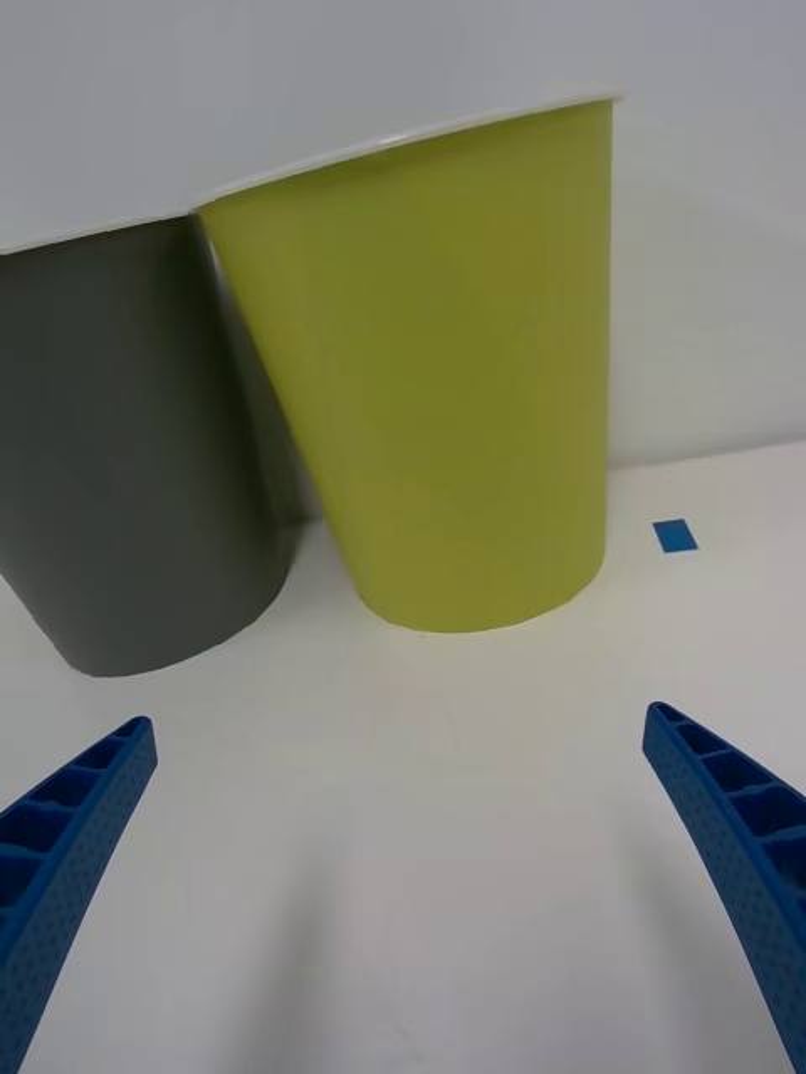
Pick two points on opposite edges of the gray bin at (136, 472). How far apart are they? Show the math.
Actual size ≈ 22.5 cm
Edge pixels: (59, 246), (172, 662)
Size in pixels = √((172 − 59)² + (662 − 246)²) = 431 px
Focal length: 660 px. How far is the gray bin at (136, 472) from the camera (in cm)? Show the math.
Depth = focal length × actual size ÷ size in pixels = 660 × 22.5 ÷ 431 = 34.5 cm
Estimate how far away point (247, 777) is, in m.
0.295
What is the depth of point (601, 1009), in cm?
18.6
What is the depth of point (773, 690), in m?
0.272
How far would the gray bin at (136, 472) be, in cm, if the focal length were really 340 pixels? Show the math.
Depth = focal length × actual size ÷ size in pixels = 340 × 22.5 ÷ 431 = 17.7 cm
